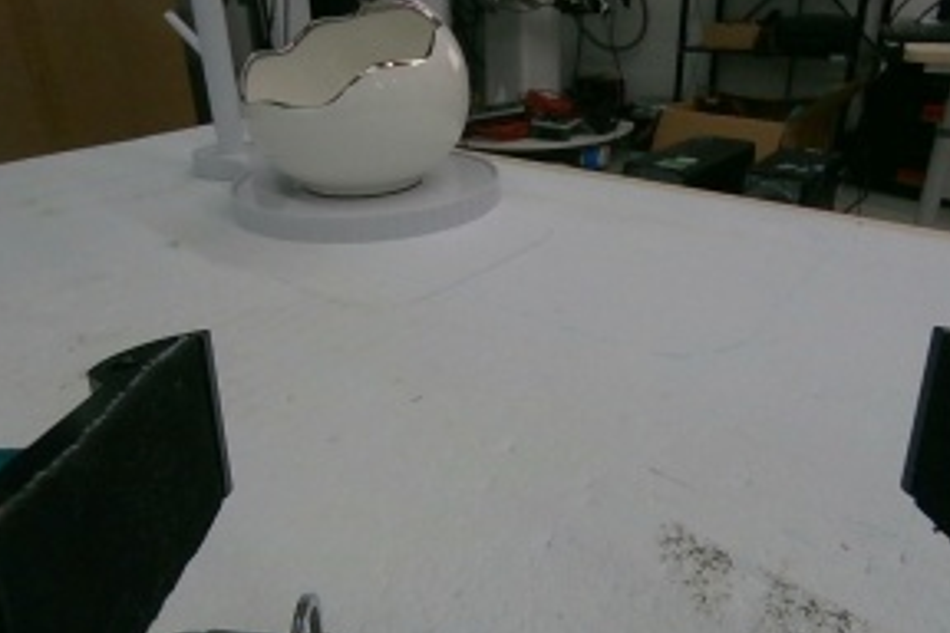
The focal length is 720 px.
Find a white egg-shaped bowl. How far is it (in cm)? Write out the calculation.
Pixel: (354, 97)
Edges: (258, 146), (463, 62)
Apparent size = sqrt((463 - 258)^2 + (146 - 62)^2) = 222 px
Actual size: about 12.3 cm
Distance from the camera = focal length * actual size / apparent size = 720 * 12.3 / 222 = 39.9 cm
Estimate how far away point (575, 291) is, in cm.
32.4
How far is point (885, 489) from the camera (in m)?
0.199
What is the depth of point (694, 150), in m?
1.771
